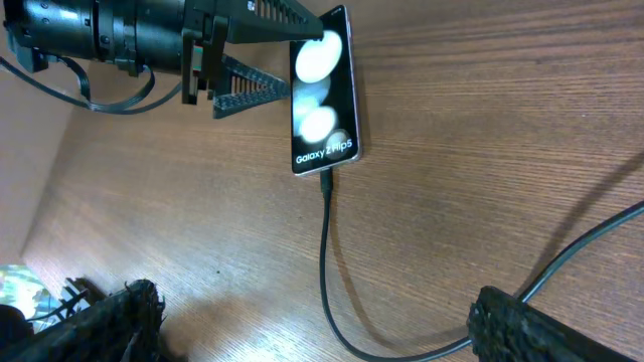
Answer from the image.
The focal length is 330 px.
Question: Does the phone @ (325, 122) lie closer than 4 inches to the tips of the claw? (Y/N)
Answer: N

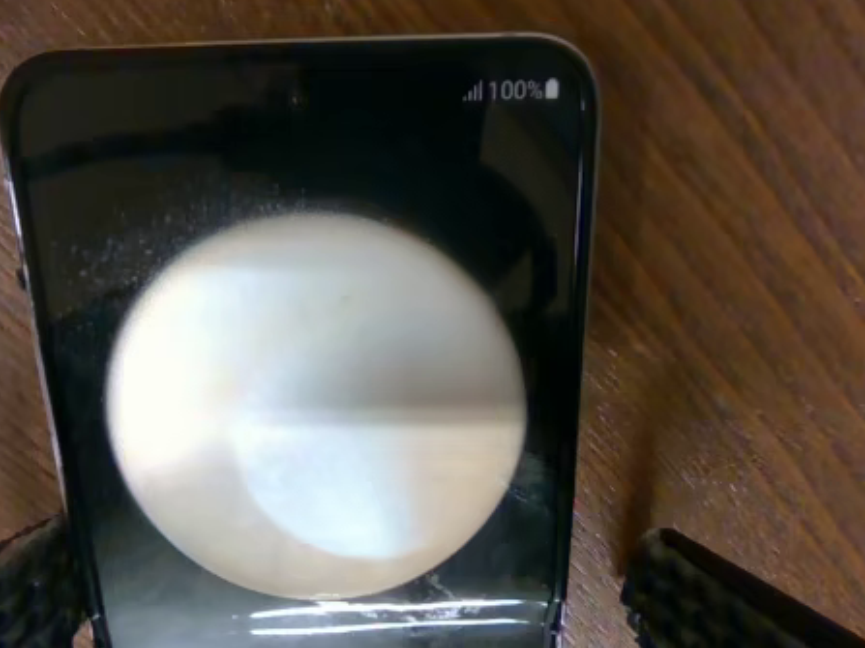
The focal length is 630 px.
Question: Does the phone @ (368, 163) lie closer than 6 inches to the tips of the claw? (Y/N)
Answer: Y

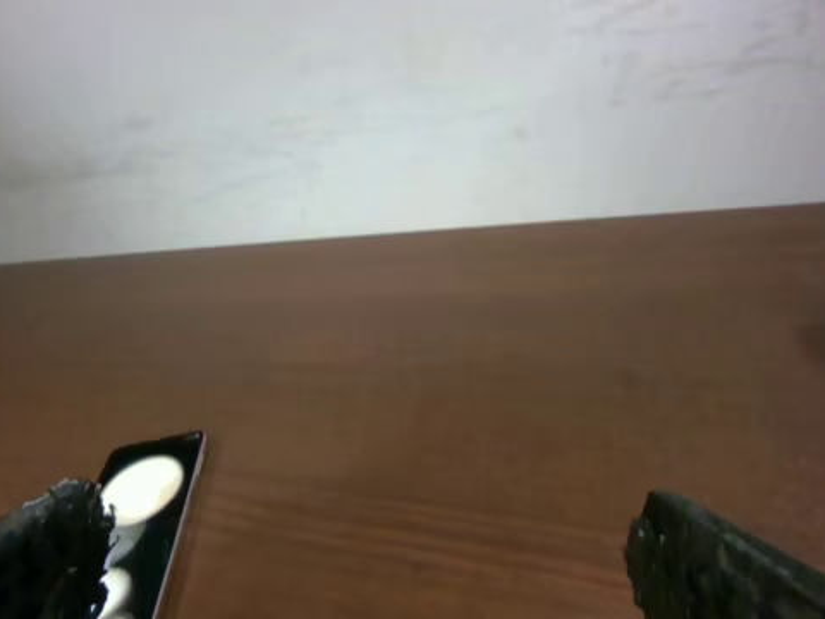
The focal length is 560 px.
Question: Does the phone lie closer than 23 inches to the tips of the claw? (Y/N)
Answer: Y

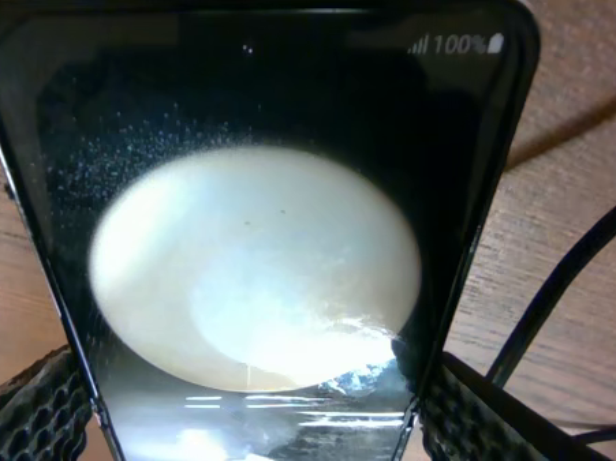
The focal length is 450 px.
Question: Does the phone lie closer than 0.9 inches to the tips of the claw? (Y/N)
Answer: N

